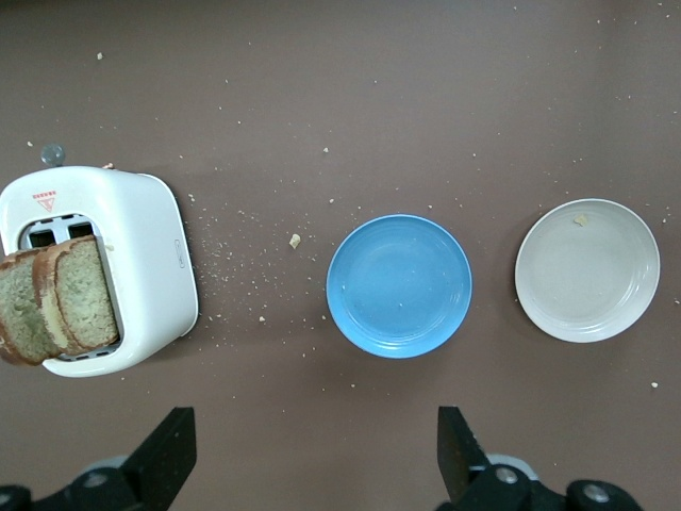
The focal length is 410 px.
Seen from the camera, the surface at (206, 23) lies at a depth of 54.7 centimetres.
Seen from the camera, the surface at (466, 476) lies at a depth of 11.4 centimetres.
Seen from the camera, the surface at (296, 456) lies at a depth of 61.2 centimetres.
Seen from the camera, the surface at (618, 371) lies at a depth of 59.4 centimetres.
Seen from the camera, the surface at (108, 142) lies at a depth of 56.4 centimetres.
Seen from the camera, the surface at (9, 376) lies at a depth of 60.0 centimetres.
